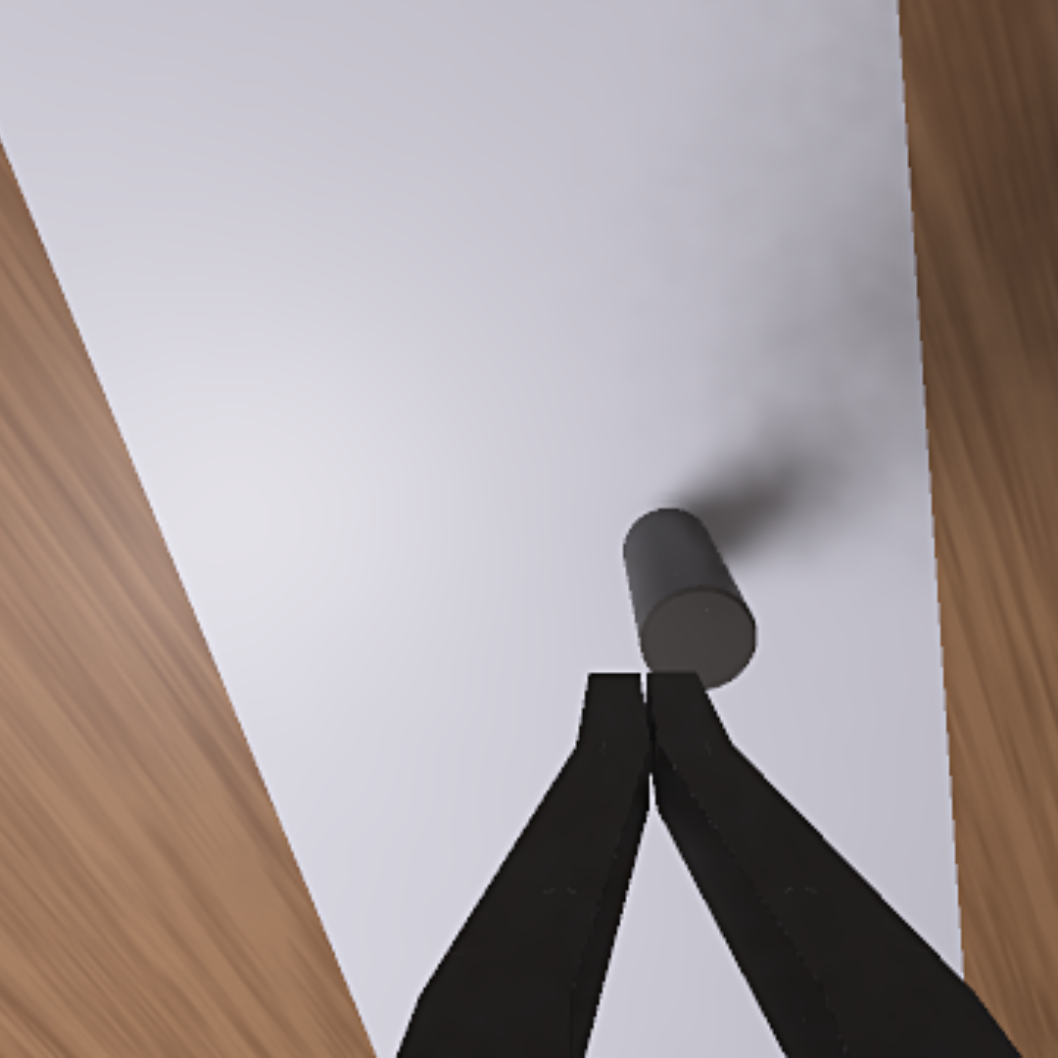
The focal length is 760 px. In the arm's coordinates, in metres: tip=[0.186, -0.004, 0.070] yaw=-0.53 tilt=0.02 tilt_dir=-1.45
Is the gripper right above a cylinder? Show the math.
Cylinder: at (686, 601)
Where the gripper would land: (611, 521)
Offset right in the picture ≈ 0.013 m
Offset up in the picture ≈ 0.001 m
Picture right, in the arm's axes = (cos(yaw), sin(yaw)) = (cos(-0.53), sin(-0.53)) = (0.863, -0.506)
Picture up, in the arm's axes = (-sin(yaw), cos(yaw)) = (0.506, 0.863)
Move = offset right · picture right + offset up · picture up = 0.013 · (0.863, -0.506) + 0.001 · (0.506, 0.863) = (0.012, -0.006) m
New position = tip + move = (0.186, -0.004) + (0.012, -0.006) = (0.198, -0.010) m
Length of the move = √(0.012² + (-0.006)²) = 0.013 m
Lined up (within 0.02 m)? 0.013 < 0.02, so yes
